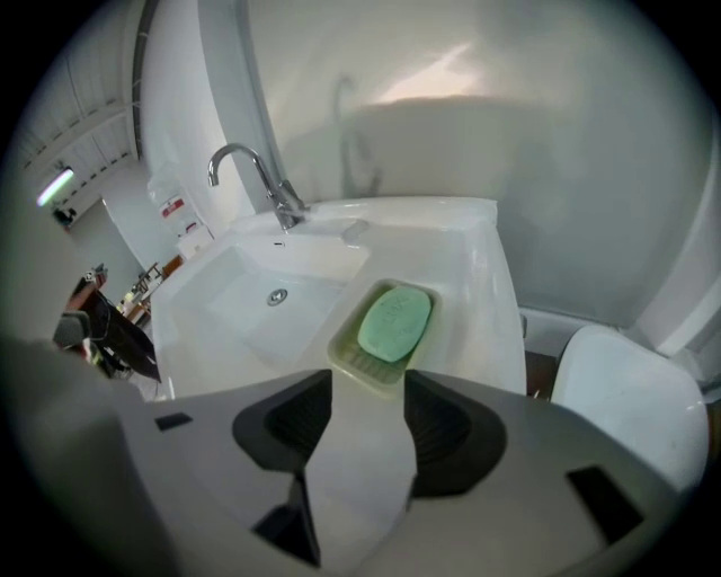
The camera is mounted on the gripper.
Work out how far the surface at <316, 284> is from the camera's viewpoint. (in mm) 458
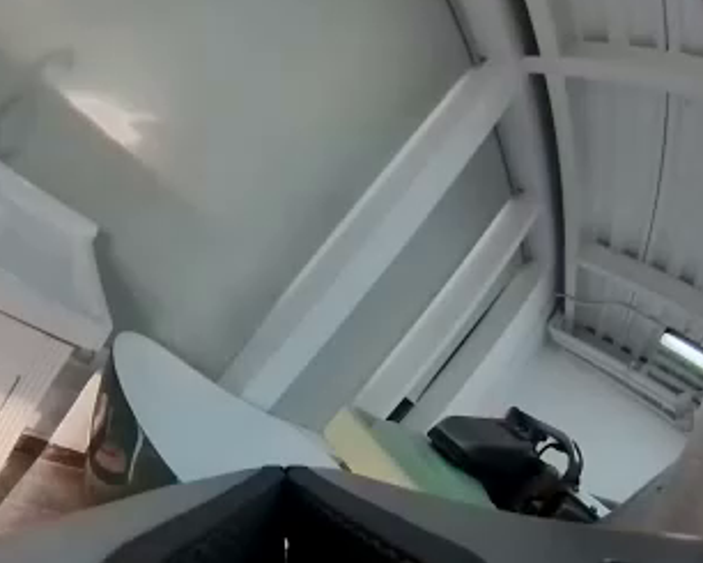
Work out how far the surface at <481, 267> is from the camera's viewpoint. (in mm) 2387
